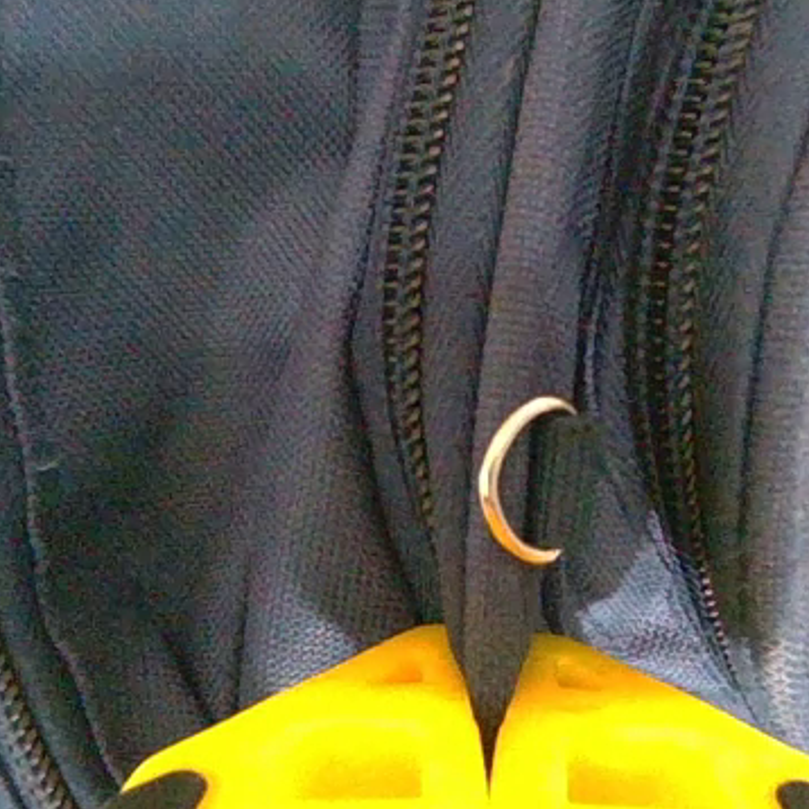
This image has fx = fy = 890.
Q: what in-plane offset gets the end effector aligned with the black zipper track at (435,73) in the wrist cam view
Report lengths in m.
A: 0.005 to the left, 0.059 up
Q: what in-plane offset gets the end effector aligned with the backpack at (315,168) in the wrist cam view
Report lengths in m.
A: 0.021 to the left, 0.046 up
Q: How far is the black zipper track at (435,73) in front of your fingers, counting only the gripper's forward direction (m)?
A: 0.018
